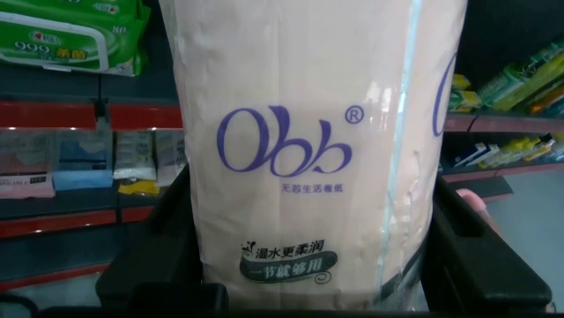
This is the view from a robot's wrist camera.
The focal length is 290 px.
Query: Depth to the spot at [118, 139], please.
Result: Approx. 0.775 metres.
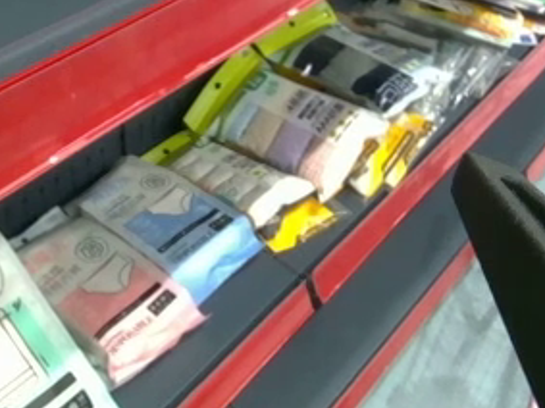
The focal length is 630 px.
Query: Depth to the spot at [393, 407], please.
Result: Approx. 1.169 metres.
